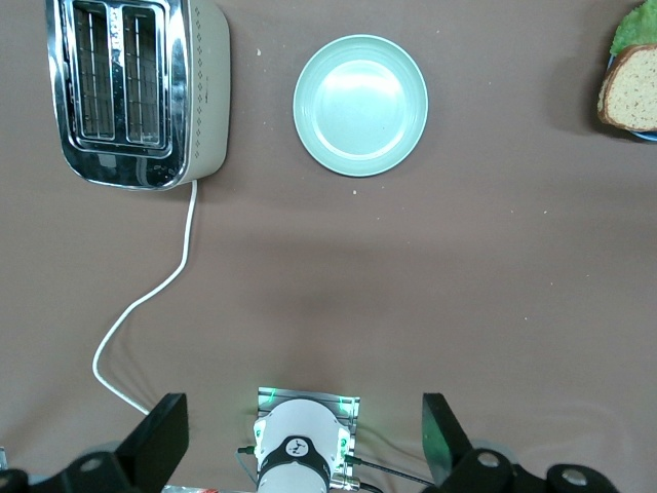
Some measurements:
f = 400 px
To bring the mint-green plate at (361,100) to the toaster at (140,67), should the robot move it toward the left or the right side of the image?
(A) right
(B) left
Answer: B
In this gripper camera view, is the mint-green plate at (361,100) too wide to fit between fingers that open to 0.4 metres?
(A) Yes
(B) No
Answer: B
